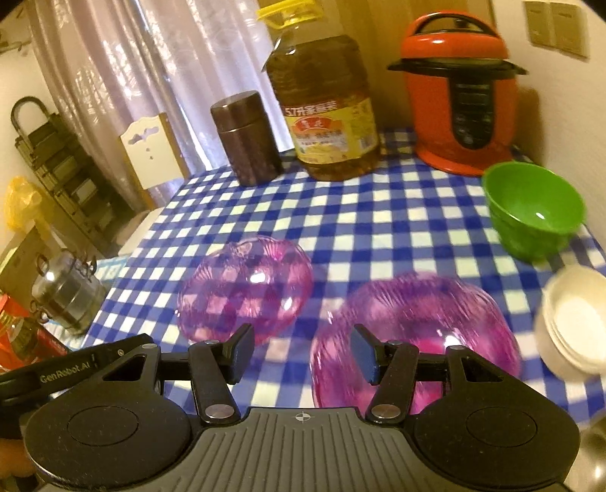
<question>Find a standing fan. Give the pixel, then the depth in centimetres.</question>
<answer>I don't see the standing fan anywhere in the frame.</answer>
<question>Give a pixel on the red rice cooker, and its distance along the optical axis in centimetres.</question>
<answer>(462, 95), 31.8 cm</answer>
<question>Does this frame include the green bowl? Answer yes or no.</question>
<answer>yes</answer>
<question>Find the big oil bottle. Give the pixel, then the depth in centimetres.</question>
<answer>(326, 102), 40.3 cm</answer>
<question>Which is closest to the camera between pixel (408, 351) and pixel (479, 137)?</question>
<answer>Pixel (408, 351) sits closer.</answer>
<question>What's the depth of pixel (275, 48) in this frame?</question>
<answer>Roughly 37.8 cm.</answer>
